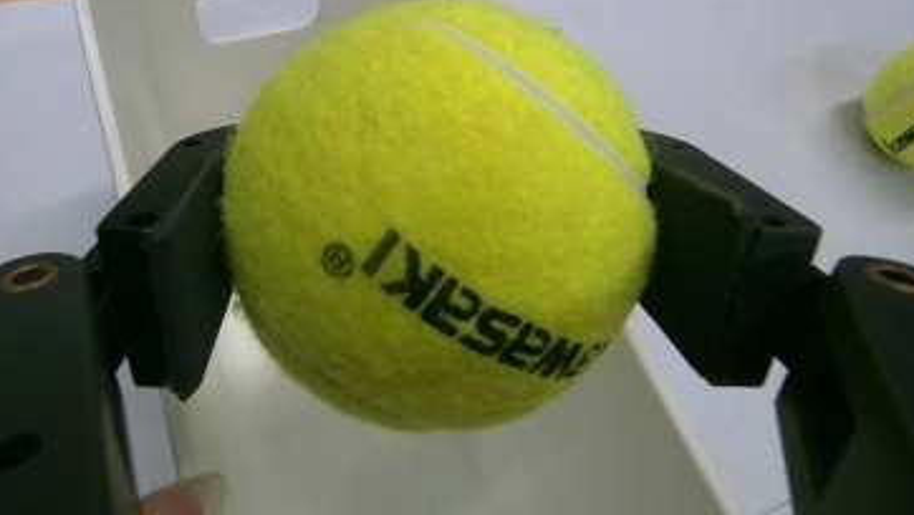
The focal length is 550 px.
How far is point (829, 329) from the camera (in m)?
0.067
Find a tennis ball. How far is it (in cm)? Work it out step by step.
Location: (895, 102)
Opposite edges: (895, 56), (895, 157)
Size in pixels = 157 − 56 = 101 px
Actual size ≈ 4.8 cm
Distance = focal length × actual size ÷ size in pixels = 550 × 4.8 ÷ 101 = 26.1 cm
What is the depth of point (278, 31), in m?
0.196
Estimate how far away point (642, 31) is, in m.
0.295
